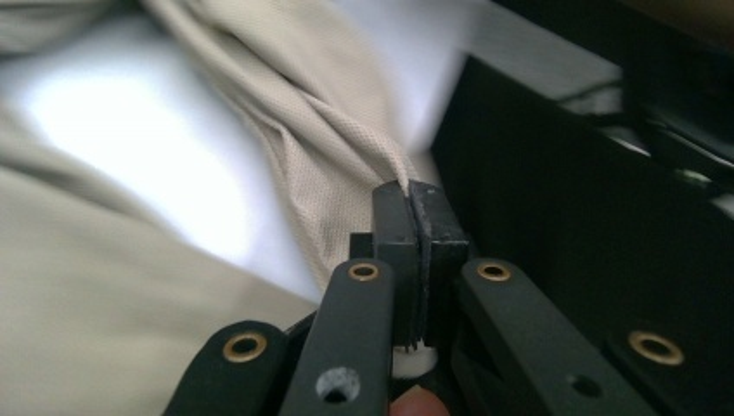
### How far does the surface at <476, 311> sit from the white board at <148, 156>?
approx 12.6 cm

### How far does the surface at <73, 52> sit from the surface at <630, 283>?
approx 24.2 cm

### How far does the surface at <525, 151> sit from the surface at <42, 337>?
approx 17.7 cm

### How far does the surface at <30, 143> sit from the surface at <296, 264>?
approx 8.3 cm

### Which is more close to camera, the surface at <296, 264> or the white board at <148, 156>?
The surface at <296, 264> is nearer.

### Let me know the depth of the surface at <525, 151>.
The depth is 16.8 cm.

